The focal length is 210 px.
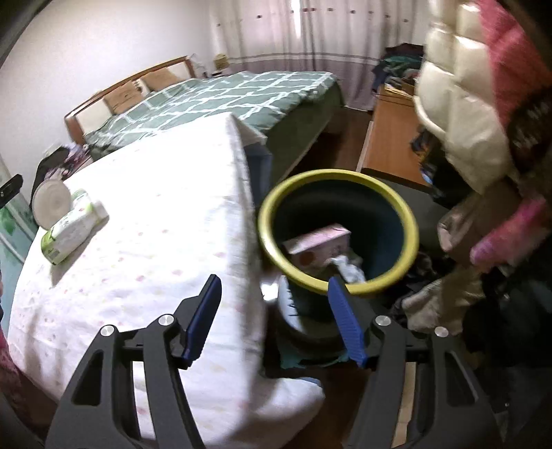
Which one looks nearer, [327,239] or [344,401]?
[327,239]

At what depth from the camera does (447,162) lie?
297 millimetres

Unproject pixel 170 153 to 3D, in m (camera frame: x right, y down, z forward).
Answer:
(-0.214, -0.150, 0.387)

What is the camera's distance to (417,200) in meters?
0.543

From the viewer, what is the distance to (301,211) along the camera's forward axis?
0.392 meters

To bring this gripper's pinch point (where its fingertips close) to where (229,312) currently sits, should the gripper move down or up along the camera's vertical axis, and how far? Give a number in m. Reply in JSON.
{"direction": "down", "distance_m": 0.040}

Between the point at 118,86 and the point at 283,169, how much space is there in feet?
7.789

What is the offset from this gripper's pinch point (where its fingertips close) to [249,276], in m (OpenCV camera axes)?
(-0.028, 0.019, 0.102)

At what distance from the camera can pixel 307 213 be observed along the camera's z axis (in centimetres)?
40.2

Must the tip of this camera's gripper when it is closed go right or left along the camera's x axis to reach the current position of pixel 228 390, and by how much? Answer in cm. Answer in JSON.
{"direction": "left", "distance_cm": 3.7}

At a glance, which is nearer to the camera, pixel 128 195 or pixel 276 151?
pixel 128 195

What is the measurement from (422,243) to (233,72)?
353.7 cm

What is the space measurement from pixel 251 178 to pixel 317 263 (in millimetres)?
363

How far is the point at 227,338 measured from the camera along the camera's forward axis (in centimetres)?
15.8

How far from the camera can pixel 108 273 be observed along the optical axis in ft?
0.686

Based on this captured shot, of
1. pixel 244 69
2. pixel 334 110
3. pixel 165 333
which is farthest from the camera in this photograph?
pixel 244 69

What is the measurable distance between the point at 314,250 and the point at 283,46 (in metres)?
3.172

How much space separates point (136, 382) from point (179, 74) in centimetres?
335.0

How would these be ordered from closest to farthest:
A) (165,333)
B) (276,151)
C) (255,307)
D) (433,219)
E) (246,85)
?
(165,333) < (255,307) < (433,219) < (276,151) < (246,85)

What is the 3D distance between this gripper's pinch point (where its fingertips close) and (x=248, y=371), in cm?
8.7

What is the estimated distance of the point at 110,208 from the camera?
0.300 m

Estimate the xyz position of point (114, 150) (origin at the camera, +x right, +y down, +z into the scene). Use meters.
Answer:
(-1.197, -0.571, 1.181)

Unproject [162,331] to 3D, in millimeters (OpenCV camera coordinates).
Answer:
(-42, 39, 64)

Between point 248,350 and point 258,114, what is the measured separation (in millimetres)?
973

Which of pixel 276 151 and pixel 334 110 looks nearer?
pixel 276 151

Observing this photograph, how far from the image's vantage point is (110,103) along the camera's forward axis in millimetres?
1536

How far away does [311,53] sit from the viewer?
7.032 ft
